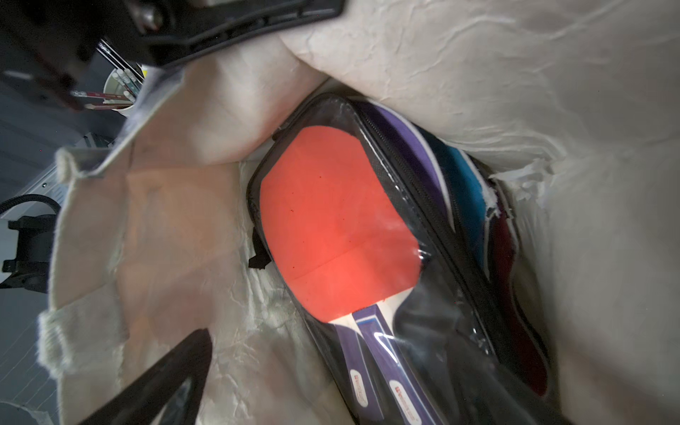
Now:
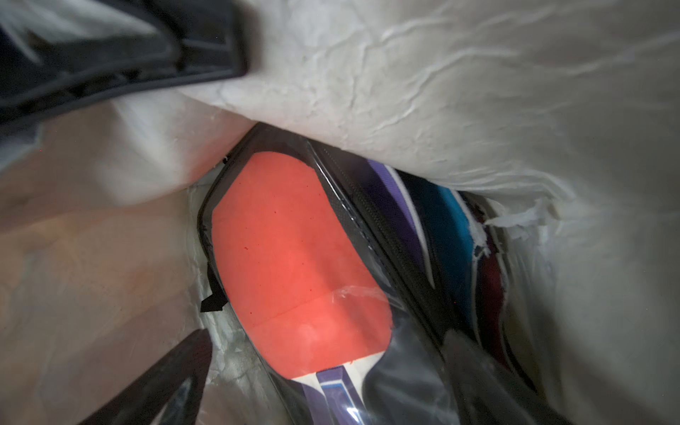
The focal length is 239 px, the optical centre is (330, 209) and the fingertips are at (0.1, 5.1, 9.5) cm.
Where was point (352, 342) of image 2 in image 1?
[385, 283]
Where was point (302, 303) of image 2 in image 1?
[340, 254]
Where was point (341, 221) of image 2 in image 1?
[380, 178]
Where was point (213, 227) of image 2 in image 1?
[262, 195]
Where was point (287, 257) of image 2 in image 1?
[329, 215]
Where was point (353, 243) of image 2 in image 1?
[390, 197]
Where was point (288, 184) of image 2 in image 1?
[333, 152]
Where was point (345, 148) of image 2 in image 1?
[385, 96]
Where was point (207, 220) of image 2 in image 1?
[255, 189]
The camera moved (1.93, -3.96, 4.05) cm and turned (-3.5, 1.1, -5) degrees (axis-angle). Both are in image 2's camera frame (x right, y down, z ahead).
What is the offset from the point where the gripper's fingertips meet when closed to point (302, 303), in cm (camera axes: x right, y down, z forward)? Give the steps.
Match in image 1: (340, 254)
Lens distortion: small
Corrected for the turn = (340, 254) rotated by (3.5, -1.1, 5) degrees = (332, 240)
Disparity in y = 240 - 303 = -63 px
Pixels from centre = 240 - 209 = 31 px
Depth = (focal length · move down - pixels from centre · move ahead) / disparity = (239 · (-3.96) - 31 · 4.05) / (-63) = (-946.44 - 125.55) / (-63) = -1071.99 / (-63) = 17.0 cm
Right of the camera ≈ -2.0 cm
Down from the camera ≈ 6.3 cm
From the fingertips = (right, down, depth) - fingertips = (-2.0, 6.3, 17.0) - (0.1, 5.1, 9.5) = (-2.1, 1.2, 7.5) cm
Between the fingers? no
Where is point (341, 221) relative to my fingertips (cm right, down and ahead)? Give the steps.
Match in image 1: (380, 178)
Lens distortion: small
Corrected for the turn = (380, 178) rotated by (3.5, -1.1, 5) degrees = (379, 168)
Disparity in y = 168 - 221 = -53 px
Pixels from centre = 168 - 209 = -41 px
Depth = (focal length · move down - pixels from centre · move ahead) / disparity = (239 · (-3.96) - (-41) · 4.05) / (-53) = (-946.44 - (-166.05)) / (-53) = -780.39 / (-53) = 14.7 cm
Right of the camera = (x - centre x) · depth / focal length = (341 - 330) · 14.7 / 239 = 0.7 cm
Down from the camera = (y - centre y) · depth / focal length = (221 - 209) · 14.7 / 239 = 0.7 cm
From the fingertips = (right, down, depth) - fingertips = (0.7, 0.7, 14.7) - (0.1, 5.1, 9.5) = (0.6, -4.4, 5.2) cm
Between the fingers? no
